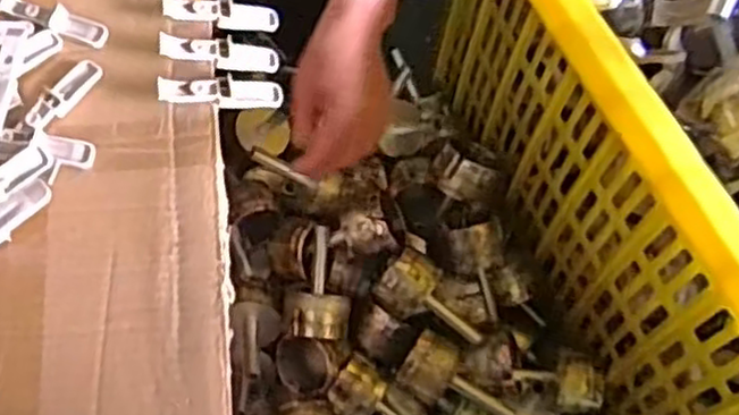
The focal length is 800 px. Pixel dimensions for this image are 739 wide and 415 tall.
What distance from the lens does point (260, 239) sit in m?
0.875

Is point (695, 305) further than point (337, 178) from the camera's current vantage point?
No

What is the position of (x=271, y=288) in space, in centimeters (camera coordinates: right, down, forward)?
(-10.5, 8.4, 83.6)

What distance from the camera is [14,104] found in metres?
0.612

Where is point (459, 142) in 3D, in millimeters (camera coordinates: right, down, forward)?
(89, -72, 915)

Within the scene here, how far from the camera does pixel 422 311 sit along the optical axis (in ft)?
2.706

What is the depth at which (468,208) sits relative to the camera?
879 millimetres

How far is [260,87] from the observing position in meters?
0.659

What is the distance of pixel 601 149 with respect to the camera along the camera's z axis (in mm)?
714

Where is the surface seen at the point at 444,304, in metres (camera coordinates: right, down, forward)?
(0.067, 0.096, 0.851)

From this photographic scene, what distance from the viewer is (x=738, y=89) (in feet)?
2.083

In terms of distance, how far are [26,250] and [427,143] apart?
518mm

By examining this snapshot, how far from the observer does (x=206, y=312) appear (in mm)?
553

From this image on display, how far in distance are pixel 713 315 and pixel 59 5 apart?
0.563 meters

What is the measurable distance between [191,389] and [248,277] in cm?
31.8

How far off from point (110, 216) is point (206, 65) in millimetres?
157

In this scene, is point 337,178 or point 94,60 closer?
point 94,60

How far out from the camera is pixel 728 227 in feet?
1.867

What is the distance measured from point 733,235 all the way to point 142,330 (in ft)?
1.253

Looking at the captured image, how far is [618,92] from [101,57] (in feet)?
1.314
